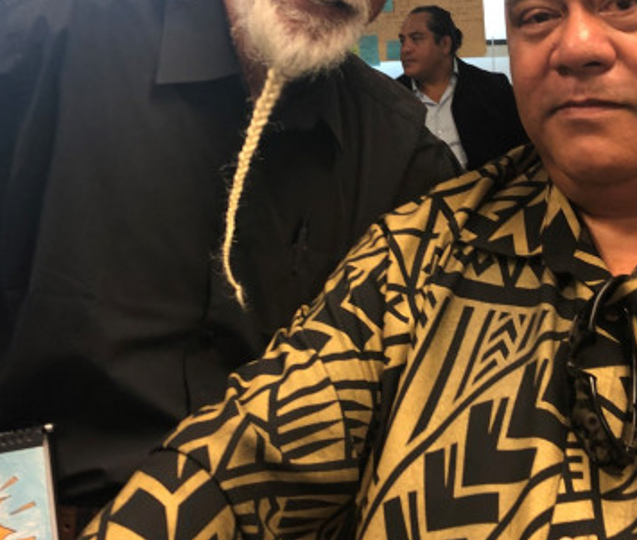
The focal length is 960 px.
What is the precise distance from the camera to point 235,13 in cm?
153

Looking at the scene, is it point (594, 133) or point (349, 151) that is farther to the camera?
point (349, 151)

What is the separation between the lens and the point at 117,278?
145 cm

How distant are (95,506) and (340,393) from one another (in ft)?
1.57

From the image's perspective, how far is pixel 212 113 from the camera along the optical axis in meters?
1.50

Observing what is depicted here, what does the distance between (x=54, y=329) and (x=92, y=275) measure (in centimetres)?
9

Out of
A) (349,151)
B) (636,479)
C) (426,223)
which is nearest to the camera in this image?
(636,479)

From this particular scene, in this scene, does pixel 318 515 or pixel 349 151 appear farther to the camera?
pixel 349 151

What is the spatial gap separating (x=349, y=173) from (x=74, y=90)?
1.45 ft

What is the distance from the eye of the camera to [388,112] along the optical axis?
5.43ft

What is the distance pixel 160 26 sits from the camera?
5.02ft

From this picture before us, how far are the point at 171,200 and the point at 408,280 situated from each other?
425mm

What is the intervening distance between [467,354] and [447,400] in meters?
0.06

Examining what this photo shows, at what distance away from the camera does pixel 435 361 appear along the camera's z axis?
1189 mm

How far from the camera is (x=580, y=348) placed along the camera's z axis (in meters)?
1.11

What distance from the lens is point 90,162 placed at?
145 cm

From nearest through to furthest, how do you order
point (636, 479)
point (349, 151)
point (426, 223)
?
1. point (636, 479)
2. point (426, 223)
3. point (349, 151)

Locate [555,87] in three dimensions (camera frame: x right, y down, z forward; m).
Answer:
(0.29, -0.23, 1.16)

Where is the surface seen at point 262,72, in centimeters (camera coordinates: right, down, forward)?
(-9, -32, 157)

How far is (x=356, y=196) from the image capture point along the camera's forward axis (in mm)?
1574

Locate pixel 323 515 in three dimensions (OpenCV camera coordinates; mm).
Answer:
(8, 308, 1226)

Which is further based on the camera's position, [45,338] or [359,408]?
[45,338]

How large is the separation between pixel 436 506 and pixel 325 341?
0.25 m
